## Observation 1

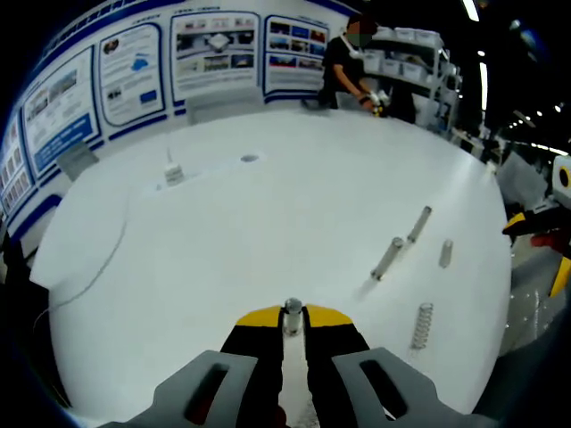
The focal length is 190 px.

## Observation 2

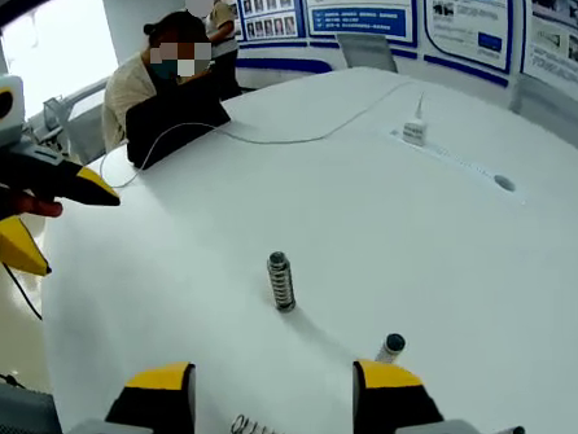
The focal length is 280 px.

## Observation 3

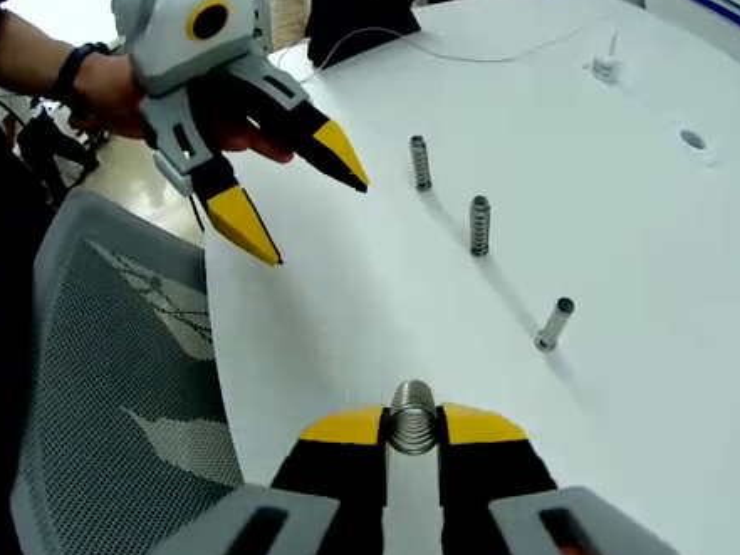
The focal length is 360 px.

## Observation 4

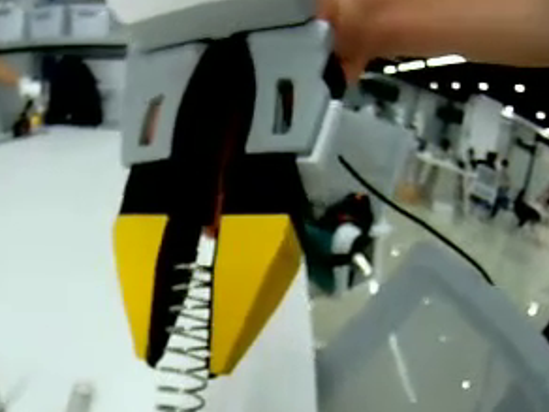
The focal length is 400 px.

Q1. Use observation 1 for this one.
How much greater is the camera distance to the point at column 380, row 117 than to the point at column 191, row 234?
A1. 931 millimetres

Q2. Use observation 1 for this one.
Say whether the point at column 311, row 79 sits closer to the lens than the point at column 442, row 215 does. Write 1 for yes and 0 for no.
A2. 0

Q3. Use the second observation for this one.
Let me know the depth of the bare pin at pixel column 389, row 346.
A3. 121 millimetres

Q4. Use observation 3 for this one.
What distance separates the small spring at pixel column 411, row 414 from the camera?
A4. 112 millimetres

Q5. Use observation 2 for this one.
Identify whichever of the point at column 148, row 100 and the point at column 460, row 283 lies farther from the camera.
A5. The point at column 148, row 100

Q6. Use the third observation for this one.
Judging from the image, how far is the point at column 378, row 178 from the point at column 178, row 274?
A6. 234 millimetres

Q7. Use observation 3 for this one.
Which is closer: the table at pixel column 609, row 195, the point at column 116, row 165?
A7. The table at pixel column 609, row 195

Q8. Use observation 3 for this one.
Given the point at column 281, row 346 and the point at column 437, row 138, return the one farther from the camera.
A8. The point at column 437, row 138

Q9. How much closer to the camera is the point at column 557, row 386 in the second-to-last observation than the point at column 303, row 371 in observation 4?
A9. 144 millimetres

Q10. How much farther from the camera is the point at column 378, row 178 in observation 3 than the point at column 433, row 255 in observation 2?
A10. 116 millimetres

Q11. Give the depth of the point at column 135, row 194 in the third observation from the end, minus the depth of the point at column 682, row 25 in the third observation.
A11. -629 millimetres

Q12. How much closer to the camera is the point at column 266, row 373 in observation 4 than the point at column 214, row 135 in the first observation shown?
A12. 237 millimetres

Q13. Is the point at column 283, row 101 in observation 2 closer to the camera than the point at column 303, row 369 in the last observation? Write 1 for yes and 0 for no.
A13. 0

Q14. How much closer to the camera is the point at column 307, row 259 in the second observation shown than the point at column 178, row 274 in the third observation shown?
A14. 89 millimetres

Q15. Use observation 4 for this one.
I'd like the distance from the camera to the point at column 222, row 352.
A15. 103 millimetres

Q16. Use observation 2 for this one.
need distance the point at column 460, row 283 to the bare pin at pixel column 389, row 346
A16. 134 millimetres

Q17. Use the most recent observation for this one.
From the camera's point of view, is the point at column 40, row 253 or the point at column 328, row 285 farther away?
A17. The point at column 328, row 285

